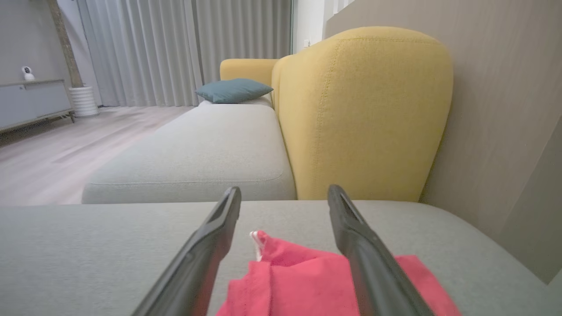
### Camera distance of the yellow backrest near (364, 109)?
42.4 centimeters

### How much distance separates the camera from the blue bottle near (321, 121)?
no blue bottle visible

